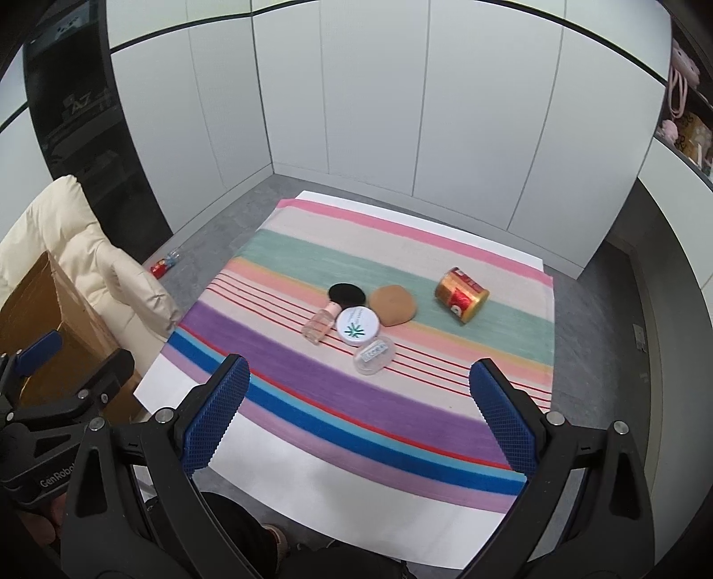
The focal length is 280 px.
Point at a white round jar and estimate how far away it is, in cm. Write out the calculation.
Location: (358, 327)
Edge pixels: (343, 341), (372, 311)
Apparent span = sqrt((372 - 343)^2 + (341 - 311)^2) = 42 px
Physical span: about 5.8 cm
Distance = focal length * physical span / apparent span = 280 * 5.8 / 42 = 38.7 cm
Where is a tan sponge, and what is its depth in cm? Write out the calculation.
Location: (394, 305)
Edge pixels: (380, 286), (406, 322)
Apparent span = sqrt((406 - 380)^2 + (322 - 286)^2) = 44 px
Physical span: about 6.5 cm
Distance = focal length * physical span / apparent span = 280 * 6.5 / 44 = 41.4 cm
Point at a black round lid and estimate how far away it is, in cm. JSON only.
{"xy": [346, 293], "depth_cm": 40.0}
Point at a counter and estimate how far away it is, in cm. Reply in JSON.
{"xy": [320, 490], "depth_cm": 24.0}
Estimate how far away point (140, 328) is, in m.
0.42
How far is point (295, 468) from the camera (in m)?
0.26
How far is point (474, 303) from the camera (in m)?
0.34
